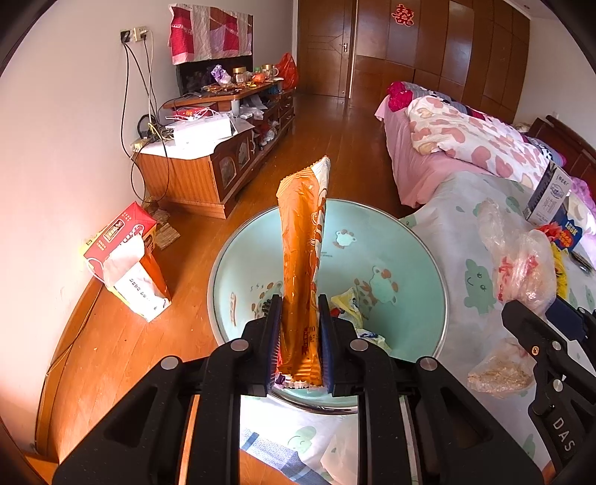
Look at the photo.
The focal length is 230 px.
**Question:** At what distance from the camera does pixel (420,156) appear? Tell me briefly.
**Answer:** Somewhere near 85.0 centimeters.

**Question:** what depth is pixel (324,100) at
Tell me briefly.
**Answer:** I'd say 297.1 centimeters.

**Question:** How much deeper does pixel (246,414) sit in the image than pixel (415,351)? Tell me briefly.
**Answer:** About 10.5 centimeters further away.

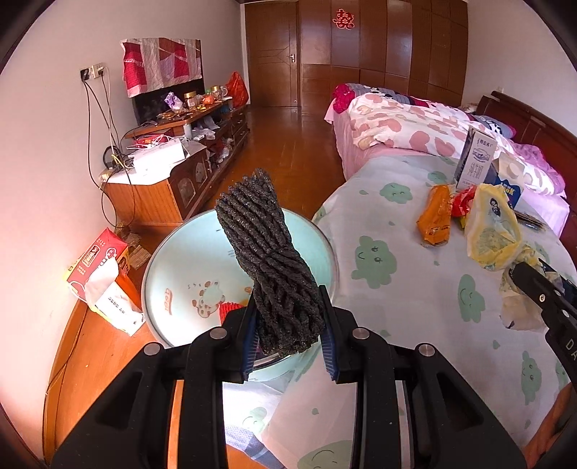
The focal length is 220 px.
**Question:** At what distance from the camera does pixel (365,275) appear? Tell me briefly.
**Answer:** Somewhere near 20.2 centimeters.

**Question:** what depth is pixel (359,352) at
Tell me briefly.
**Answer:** I'd say 7.0 centimeters.

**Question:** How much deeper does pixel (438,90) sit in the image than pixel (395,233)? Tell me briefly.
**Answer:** About 208.7 centimeters further away.

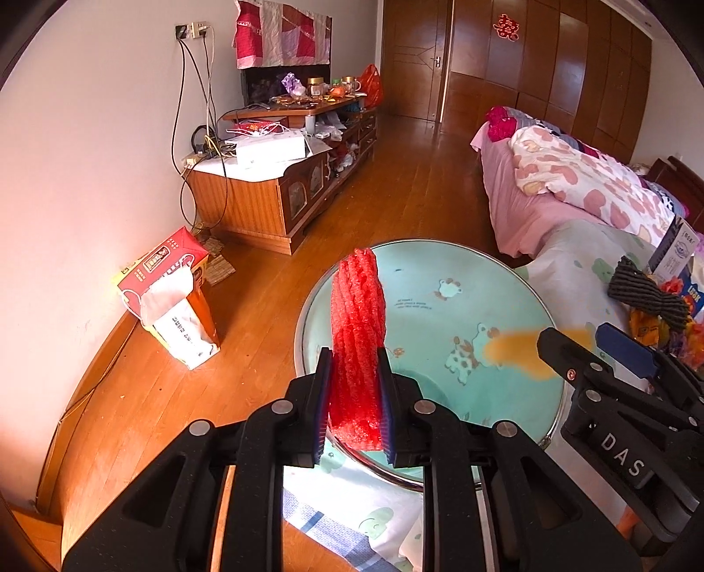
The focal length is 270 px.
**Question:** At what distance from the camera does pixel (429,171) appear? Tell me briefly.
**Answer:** Somewhere near 185.0 centimeters.

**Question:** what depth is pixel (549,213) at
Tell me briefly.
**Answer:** I'd say 67.2 centimeters.

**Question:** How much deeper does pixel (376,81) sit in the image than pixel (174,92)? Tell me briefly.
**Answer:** About 81.7 centimeters further away.

